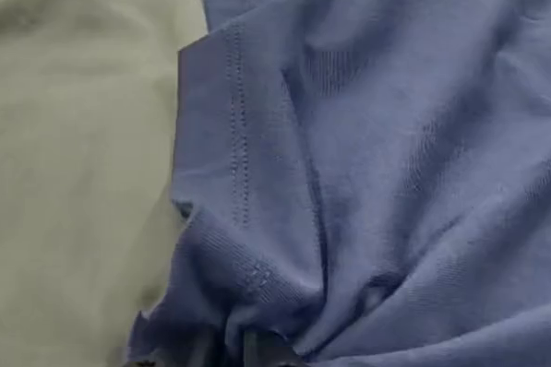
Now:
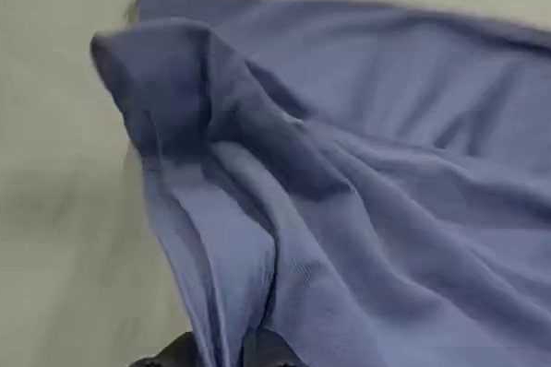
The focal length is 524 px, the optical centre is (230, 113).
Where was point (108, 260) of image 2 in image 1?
out of view
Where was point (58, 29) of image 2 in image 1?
out of view
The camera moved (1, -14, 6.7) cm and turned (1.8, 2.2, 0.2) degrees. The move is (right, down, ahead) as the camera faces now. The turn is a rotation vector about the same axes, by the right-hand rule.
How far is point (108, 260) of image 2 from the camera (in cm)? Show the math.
Match in image 1: out of view, so can't triangulate
Estimated depth ≈ 19.1 cm
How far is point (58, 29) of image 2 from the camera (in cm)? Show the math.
Match in image 1: out of view, so can't triangulate
Estimated depth ≈ 29.5 cm
